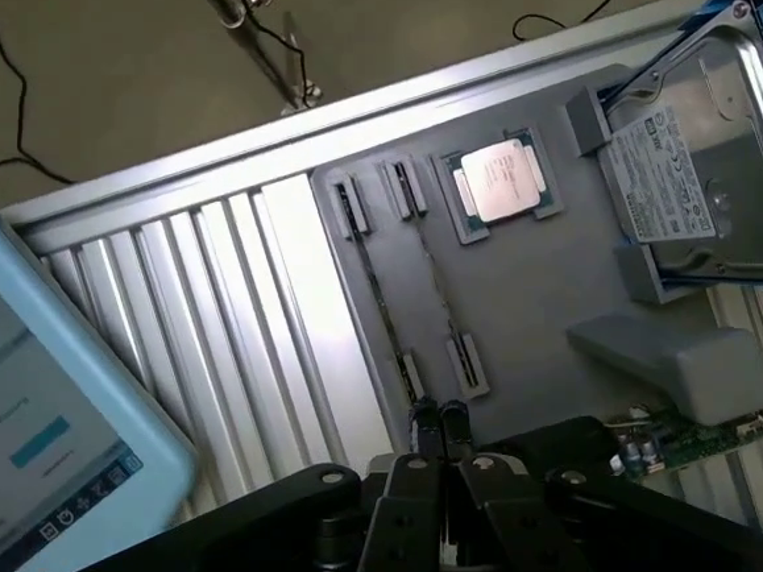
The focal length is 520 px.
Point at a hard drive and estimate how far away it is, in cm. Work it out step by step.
Position in the image: (706, 178)
Edges: (665, 53), (742, 279)
Span in the image = √((742 − 665)² + (279 − 53)²) = 239 px
Physical span ≈ 10.1 cm
Distance from the camera = focal length × physical span / span in the image = 520 × 10.1 / 239 = 22.0 cm
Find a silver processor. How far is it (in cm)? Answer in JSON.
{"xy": [502, 183], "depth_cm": 30.3}
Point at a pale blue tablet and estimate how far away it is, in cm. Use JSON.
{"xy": [53, 436], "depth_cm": 29.0}
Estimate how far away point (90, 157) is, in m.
1.184
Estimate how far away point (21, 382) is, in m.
0.289
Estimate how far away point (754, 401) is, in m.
0.178
